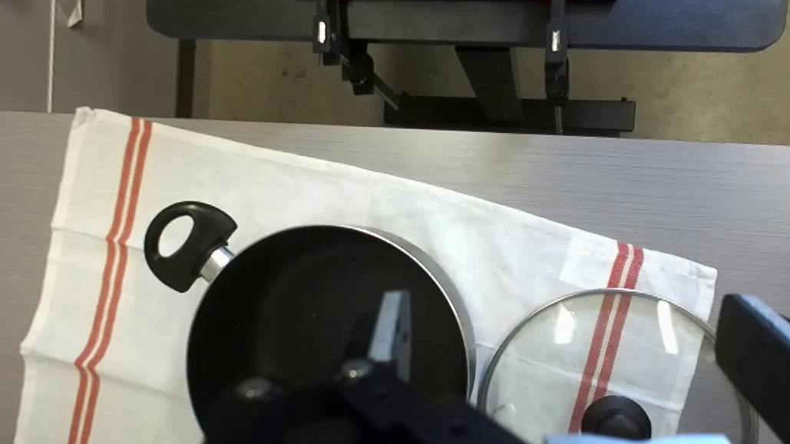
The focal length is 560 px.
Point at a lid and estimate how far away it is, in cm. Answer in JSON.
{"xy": [596, 362], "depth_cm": 53.5}
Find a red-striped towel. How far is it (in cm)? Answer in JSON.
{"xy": [107, 429], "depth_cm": 62.1}
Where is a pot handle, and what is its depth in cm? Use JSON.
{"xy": [199, 258], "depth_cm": 47.9}
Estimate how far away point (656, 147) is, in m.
0.515
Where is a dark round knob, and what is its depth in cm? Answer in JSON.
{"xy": [616, 417], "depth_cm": 48.2}
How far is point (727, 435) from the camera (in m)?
0.517
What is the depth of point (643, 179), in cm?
51.8
